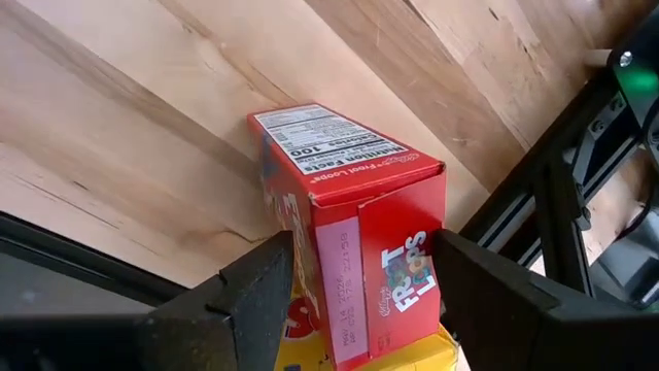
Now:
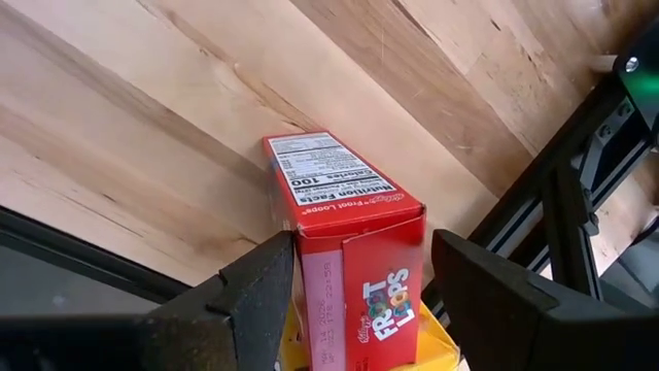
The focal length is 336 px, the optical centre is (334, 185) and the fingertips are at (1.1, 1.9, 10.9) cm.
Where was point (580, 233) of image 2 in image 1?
[572, 228]
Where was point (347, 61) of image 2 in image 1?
[340, 44]
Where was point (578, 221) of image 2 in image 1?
[570, 215]
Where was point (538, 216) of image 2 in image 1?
[529, 211]
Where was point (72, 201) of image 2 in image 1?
[39, 189]
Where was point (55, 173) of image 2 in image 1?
[19, 158]
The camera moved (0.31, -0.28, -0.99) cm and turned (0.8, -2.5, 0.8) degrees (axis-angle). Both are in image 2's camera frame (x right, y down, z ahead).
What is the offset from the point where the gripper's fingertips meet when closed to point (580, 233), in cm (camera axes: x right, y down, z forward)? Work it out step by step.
Same point in image 1: (572, 228)
Lens distortion: small
Corrected for the turn = (572, 228) rotated by (-0.8, 2.5, -0.8) degrees = (596, 231)
Disparity in x = 596 - 580 = 16 px
Pixels from centre = 596 - 334 = 262 px
Depth = (focal length * move right - pixels from centre * move ahead) / disparity = (336 * 0.31 - 262 * (-0.99)) / 16 = (104.16 - (-259.38)) / 16 = 363.54 / 16 = 22.7 cm
Right of the camera: about 16.9 cm
Down from the camera: about 3.3 cm
From the fingertips = (right, down, depth) - fingertips = (16.9, 3.3, 22.7) - (1.1, 1.9, 10.9) = (15.8, 1.4, 11.8) cm
Between the fingers? no
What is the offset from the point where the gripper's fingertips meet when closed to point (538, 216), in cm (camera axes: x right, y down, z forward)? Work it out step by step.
Same point in image 1: (529, 211)
Lens distortion: small
Corrected for the turn = (529, 211) rotated by (-0.8, 2.5, -0.8) degrees = (550, 214)
Disparity in x = 550 - 538 = 12 px
Pixels from centre = 550 - 334 = 216 px
Depth = (focal length * move right - pixels from centre * move ahead) / disparity = (336 * 0.31 - 216 * (-0.99)) / 12 = (104.16 - (-213.84)) / 12 = 318 / 12 = 26.5 cm
Right of the camera: about 16.3 cm
Down from the camera: about 2.5 cm
From the fingertips = (right, down, depth) - fingertips = (16.3, 2.5, 26.5) - (1.1, 1.9, 10.9) = (15.2, 0.6, 15.6) cm
Between the fingers? no
